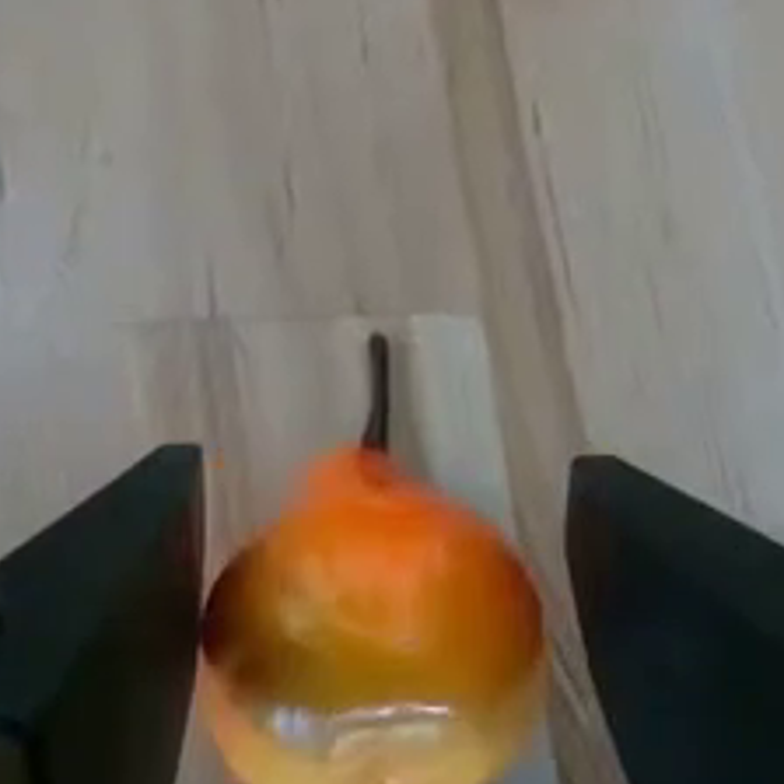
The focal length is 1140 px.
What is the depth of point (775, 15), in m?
0.162
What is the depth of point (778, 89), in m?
0.158
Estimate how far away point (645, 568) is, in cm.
8.7
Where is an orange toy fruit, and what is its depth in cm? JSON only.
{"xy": [379, 649], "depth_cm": 9.3}
